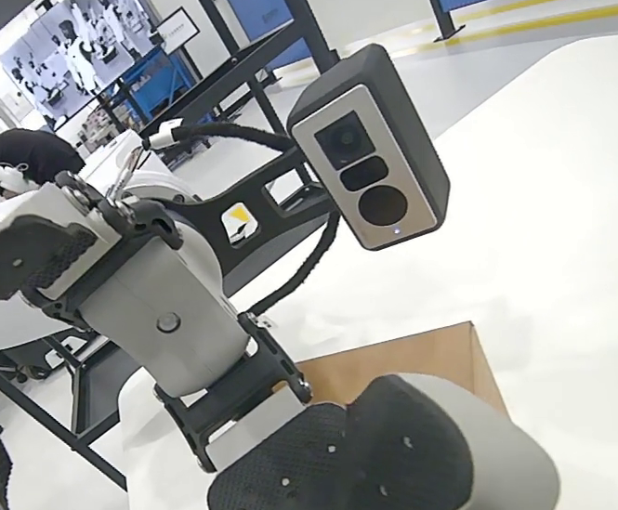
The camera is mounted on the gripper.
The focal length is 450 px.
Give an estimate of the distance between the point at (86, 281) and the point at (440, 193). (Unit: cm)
Roughly 13.5 cm
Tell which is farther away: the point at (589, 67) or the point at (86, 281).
The point at (589, 67)
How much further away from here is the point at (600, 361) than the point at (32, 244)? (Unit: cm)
Roughly 15.0 cm
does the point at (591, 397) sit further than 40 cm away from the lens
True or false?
False
